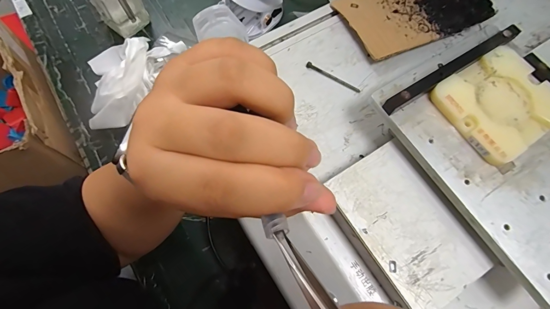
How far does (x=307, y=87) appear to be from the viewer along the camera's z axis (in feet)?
1.002

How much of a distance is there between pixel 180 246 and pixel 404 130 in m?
0.291

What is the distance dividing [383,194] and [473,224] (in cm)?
6.4

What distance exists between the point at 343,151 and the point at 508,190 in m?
0.127

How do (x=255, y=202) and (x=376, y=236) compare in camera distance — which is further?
(x=376, y=236)

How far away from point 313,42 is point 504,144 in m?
0.195

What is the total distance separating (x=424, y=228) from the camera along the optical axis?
238 millimetres

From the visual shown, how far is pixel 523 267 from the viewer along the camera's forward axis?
214 millimetres

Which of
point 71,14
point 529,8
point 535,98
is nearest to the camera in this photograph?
point 535,98

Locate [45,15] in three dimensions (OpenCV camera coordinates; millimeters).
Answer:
(-370, -225, 501)

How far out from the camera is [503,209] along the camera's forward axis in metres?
0.228

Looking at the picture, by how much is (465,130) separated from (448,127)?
1.2cm

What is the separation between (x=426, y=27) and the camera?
1.071ft

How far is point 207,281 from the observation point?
374 millimetres

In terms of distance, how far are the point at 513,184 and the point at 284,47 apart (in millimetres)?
234

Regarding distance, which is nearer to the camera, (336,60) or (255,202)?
(255,202)

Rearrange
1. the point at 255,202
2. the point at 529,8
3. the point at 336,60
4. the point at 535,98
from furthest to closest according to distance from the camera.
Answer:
the point at 529,8, the point at 336,60, the point at 535,98, the point at 255,202

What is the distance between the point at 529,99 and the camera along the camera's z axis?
254 millimetres

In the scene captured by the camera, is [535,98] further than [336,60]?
No

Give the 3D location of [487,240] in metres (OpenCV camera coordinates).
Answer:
(0.152, 0.062, 0.223)

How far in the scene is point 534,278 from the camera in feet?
0.694

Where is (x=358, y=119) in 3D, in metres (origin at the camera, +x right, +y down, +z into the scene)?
(0.079, -0.033, 0.295)

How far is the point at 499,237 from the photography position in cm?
22.0
